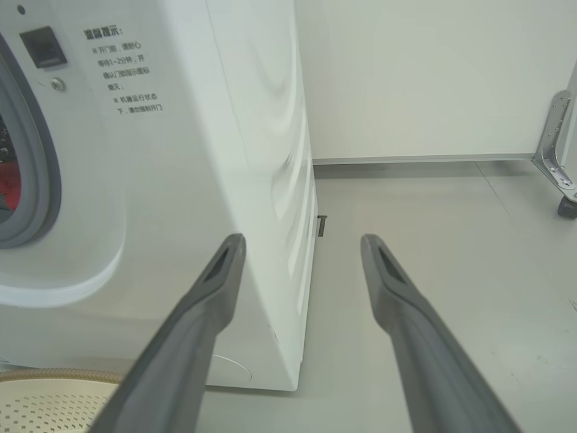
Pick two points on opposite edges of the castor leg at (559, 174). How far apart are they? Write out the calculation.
Real size ≈ 24.6 cm
Edge pixels: (549, 108), (566, 218)
Size in pixels = sqrt((566 - 549)^2 + (218 - 108)^2) = 111 px
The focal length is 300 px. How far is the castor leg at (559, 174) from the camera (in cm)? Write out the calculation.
Depth = focal length * real size / size in pixels = 300 * 24.6 / 111 = 66.5 cm
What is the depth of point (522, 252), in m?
0.563
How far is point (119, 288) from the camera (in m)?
0.279
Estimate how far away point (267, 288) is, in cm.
27.9
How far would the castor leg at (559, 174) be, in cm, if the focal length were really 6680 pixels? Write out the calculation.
Depth = focal length * real size / size in pixels = 6680 * 24.6 / 111 = 1480.4 cm
